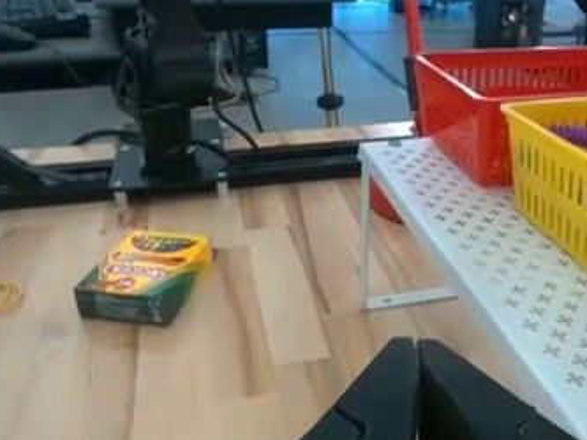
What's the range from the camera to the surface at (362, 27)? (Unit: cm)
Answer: 511.4 cm from the camera.
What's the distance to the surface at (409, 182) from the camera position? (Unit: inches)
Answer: Roughly 13.6 in.
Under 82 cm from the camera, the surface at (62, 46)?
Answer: no
